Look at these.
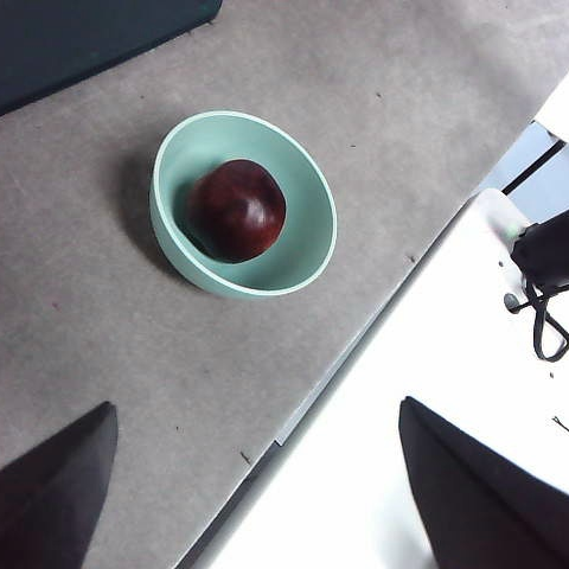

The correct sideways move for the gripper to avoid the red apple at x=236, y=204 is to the right.
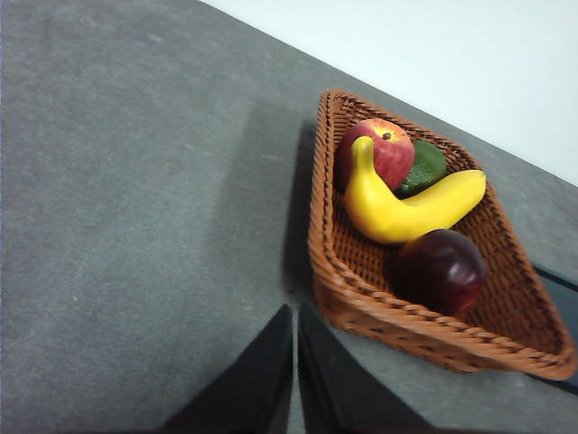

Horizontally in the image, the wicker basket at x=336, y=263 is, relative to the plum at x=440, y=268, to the left.
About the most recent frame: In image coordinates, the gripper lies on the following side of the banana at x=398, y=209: left.
